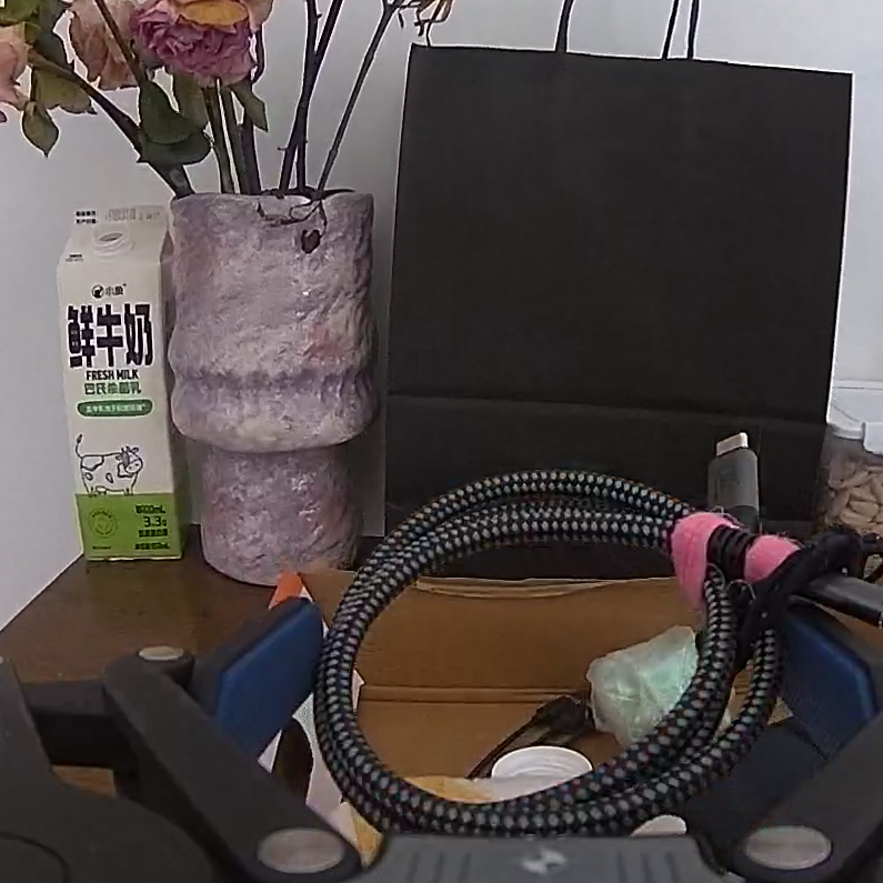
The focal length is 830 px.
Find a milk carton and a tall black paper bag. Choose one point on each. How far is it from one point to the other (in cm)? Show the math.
Milk carton: at (116, 381), depth ~ 47.9 cm
Tall black paper bag: at (621, 281), depth ~ 45.8 cm
Gap across the image ~ 32.0 cm
Depth gap = 47.9 - 45.8 = 2.1 cm
Straight-line distance = sqrt(gap across the image**2 + depth gap**2) = sqrt(32.0**2 + 2.1**2) = 32.1 cm
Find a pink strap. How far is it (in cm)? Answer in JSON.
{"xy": [691, 557], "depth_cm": 14.9}
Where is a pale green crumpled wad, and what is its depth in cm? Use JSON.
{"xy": [649, 678], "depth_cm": 33.5}
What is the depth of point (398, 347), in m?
0.463
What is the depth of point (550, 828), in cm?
11.2
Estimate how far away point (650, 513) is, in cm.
16.3
